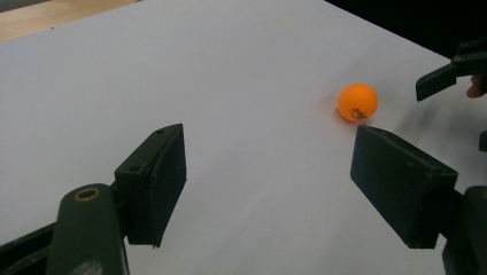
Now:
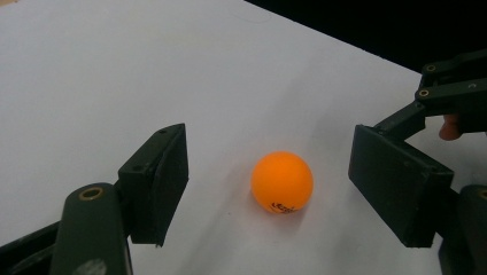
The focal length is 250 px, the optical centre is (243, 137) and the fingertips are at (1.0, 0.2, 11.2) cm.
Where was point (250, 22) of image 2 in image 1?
[331, 17]
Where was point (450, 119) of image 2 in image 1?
[476, 81]
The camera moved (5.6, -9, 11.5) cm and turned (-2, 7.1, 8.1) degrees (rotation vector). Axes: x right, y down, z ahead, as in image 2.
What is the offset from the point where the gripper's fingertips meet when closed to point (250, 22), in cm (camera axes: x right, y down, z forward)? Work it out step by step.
Match in image 1: (331, 17)
Lens distortion: small
Corrected for the turn = (331, 17) rotated by (2, -7.1, -8.1) degrees = (281, 1)
Parallax in x = 281 - 250 = 31 px
Pixels from centre = 281 - 243 = 38 px
Depth = (focal length × move right - pixels from centre × move ahead) / parallax = (250 × 5.6 - 38 × 11.5) / 31 = (1400 - 437) / 31 = 963 / 31 = 31.1 cm
Right of the camera ≈ 0.9 cm
Down from the camera ≈ -14.5 cm
From the fingertips = (right, down, depth) - fingertips = (0.9, -14.5, 31.1) - (1.0, 0.2, 11.2) = (-0.1, -14.7, 19.9) cm
Would the fingertips close on that exact spot? no
